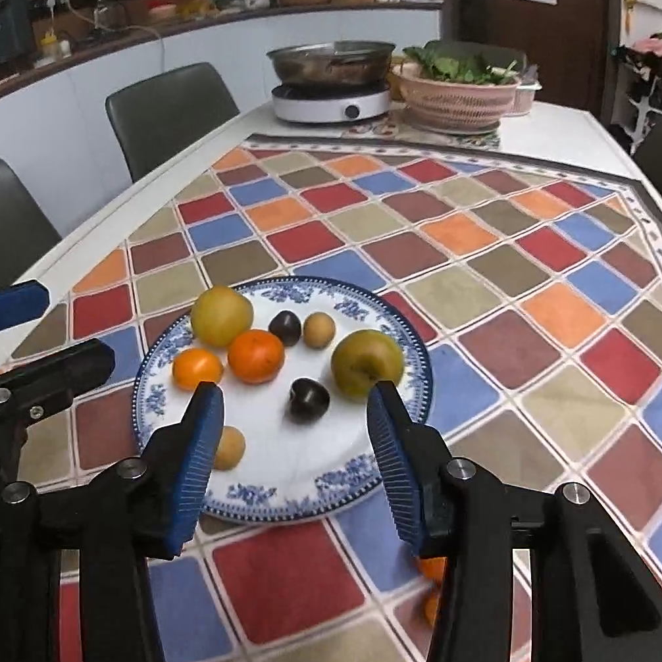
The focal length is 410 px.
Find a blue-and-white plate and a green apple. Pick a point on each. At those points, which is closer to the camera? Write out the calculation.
Blue-and-white plate: at (289, 511), depth ≈ 20.1 cm
Green apple: at (366, 363), depth ≈ 24.6 cm
Compare the depths: 20.1 < 24.6
Answer: blue-and-white plate
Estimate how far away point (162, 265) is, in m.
0.429
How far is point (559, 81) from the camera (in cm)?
167.9
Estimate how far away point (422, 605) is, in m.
0.156
